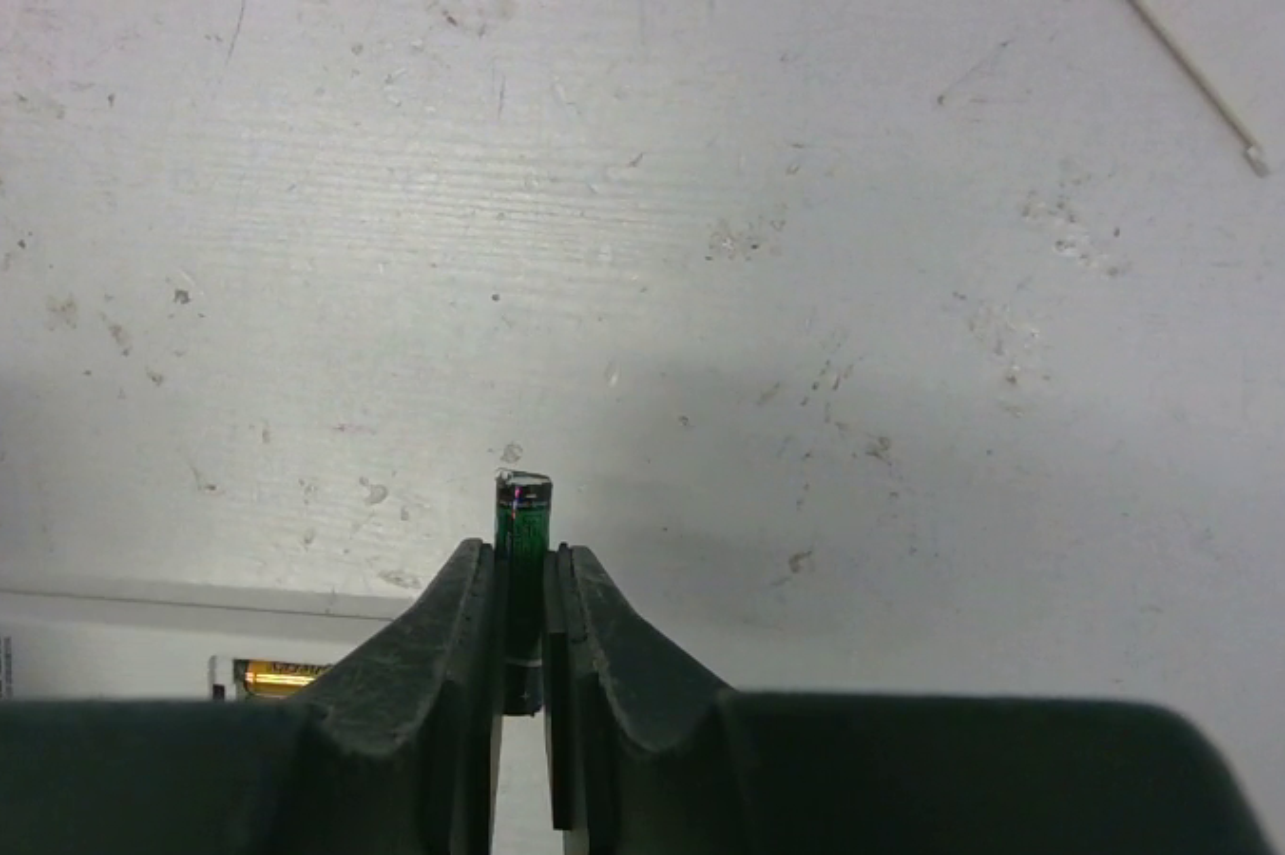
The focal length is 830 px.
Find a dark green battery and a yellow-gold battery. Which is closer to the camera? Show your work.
Dark green battery: pixel (519, 485), depth: about 14.3 cm
Yellow-gold battery: pixel (268, 679), depth: about 20.3 cm
Depths: 14.3 < 20.3
Closer: dark green battery
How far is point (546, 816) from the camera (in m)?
0.224
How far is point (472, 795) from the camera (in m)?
0.093
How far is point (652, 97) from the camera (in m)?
0.195
